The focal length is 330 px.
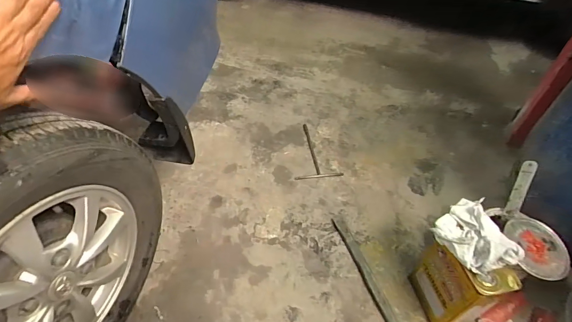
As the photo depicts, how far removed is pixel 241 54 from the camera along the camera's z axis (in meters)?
1.925

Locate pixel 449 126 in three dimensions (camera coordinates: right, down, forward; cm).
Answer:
(68.4, -14.4, 136.6)

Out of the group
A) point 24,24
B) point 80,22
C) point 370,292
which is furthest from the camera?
point 370,292

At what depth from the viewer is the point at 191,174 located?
1274 millimetres

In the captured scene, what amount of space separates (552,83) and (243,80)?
1300 millimetres

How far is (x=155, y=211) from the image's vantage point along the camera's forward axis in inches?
33.01

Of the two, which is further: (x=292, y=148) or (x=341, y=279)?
(x=292, y=148)

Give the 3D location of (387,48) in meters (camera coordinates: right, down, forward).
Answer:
(0.611, -0.676, 1.964)

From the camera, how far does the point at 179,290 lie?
0.941 meters

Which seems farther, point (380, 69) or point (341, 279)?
point (380, 69)

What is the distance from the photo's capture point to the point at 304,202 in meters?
1.188

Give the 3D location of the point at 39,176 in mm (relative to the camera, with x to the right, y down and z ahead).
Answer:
(-372, 24, 492)

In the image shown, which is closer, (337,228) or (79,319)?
(79,319)

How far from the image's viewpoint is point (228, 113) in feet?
5.132

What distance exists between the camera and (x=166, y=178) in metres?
1.264

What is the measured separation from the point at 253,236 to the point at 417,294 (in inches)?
20.54

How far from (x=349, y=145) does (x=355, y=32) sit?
40.58 inches

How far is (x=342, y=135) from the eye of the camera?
144.5 centimetres

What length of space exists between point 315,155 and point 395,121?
1.256ft

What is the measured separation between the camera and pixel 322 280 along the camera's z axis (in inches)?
38.64

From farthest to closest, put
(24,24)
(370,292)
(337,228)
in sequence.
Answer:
(337,228), (370,292), (24,24)

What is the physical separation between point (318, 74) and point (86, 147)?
4.648 feet

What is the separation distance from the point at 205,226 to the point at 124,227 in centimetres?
33.4
